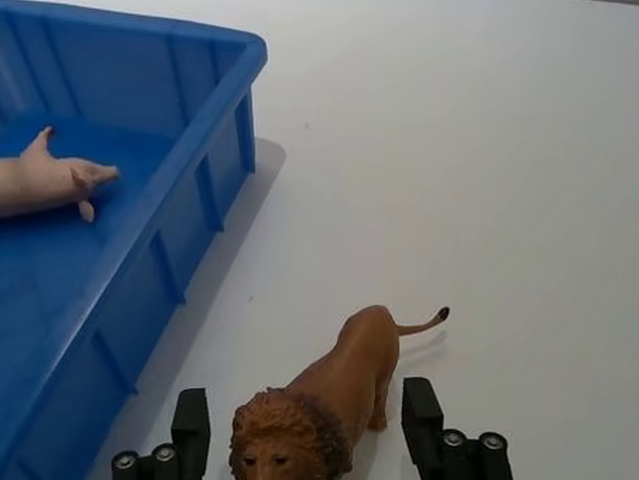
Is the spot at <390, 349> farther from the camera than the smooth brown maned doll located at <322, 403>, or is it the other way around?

The spot at <390, 349>.

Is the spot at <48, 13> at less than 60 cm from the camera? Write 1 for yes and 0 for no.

1

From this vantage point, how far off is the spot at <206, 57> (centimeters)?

28.2 cm.

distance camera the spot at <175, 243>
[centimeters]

23.4 cm.

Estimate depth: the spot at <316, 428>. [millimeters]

150 mm.

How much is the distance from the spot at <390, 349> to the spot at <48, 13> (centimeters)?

25.1 cm.

